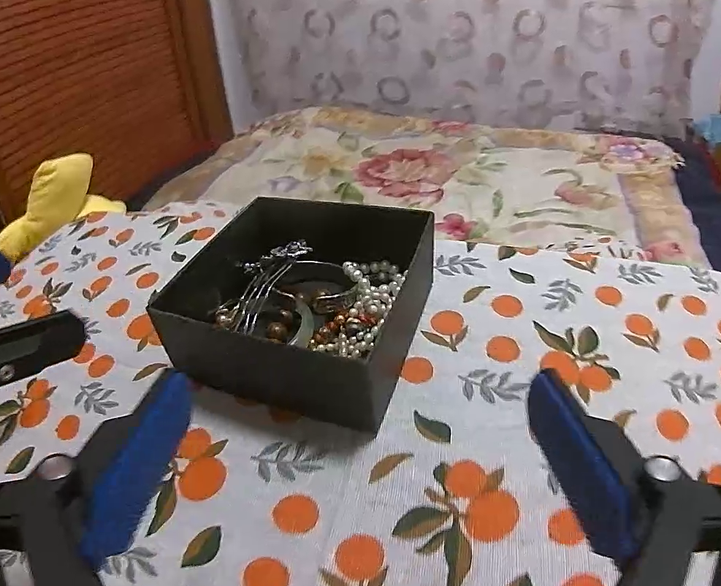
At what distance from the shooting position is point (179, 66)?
44.66 inches

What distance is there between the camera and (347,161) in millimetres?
1180

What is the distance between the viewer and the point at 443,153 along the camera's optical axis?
1.163m

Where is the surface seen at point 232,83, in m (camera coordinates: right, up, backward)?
(-0.676, 1.086, -2.111)

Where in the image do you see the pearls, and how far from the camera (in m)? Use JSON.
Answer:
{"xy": [369, 302], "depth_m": 0.271}

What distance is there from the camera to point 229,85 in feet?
6.911

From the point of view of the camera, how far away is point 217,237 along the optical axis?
274 mm

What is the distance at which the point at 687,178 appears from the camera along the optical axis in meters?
0.926

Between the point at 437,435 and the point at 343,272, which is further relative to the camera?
the point at 343,272

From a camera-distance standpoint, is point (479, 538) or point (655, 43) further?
point (655, 43)

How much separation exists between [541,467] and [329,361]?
0.374 ft

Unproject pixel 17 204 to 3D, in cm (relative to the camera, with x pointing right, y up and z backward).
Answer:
(-71.1, 16.4, -72.1)

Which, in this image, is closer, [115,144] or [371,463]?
[371,463]

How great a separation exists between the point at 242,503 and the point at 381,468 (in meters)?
0.069

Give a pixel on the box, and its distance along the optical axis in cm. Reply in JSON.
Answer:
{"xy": [282, 375], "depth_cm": 21.1}

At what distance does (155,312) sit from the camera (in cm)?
22.1

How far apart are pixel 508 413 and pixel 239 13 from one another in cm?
232.0

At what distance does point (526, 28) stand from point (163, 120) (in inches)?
59.65

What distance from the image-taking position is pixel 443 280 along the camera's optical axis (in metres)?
0.310
